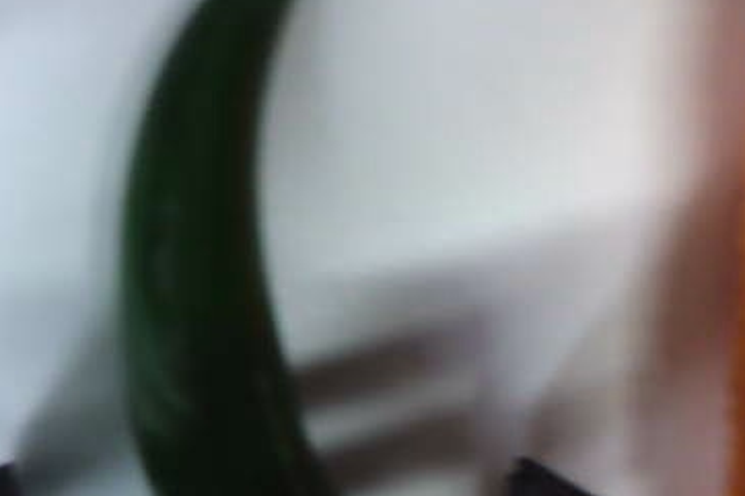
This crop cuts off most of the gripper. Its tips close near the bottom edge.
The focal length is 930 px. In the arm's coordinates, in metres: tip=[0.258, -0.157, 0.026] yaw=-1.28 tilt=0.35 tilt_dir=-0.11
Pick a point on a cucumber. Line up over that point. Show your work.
Cucumber: at (215, 346)
Going straight down, the gripper lands at: (259, 494)
Gap right in the image ≈ -0.008 m
Gap up in the image ≈ 0.022 m
Image right, in the arm's axes = (cos(yaw), sin(yaw)) = (cos(-1.28), sin(-1.28)) = (0.287, -0.958)
Image up, in the arm's axes = (-sin(yaw), cos(yaw)) = (0.958, 0.287)
Move = gap right × image right + gap up × image up = -0.008 × (0.287, -0.958) + 0.022 × (0.958, 0.287) = (0.019, 0.014) m
New position = tip + move = (0.258, -0.157) + (0.019, 0.014) = (0.277, -0.143) m
Distance to move = √(0.019² + 0.014²) = 0.024 m
Already lined up (within 0.02 m)? 0.024 ≥ 0.02, so no
